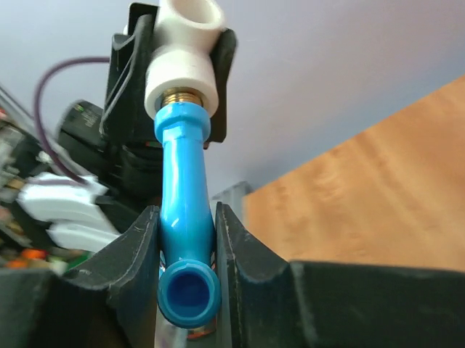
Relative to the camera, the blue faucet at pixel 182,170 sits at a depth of 13 centimeters.
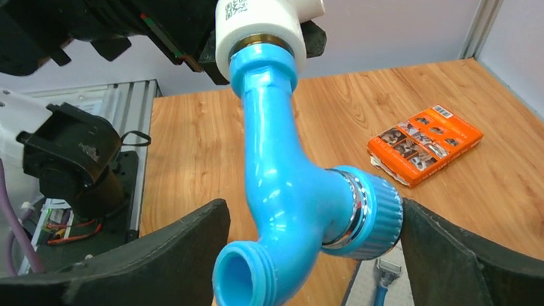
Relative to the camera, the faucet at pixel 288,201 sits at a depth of 10 centimeters.
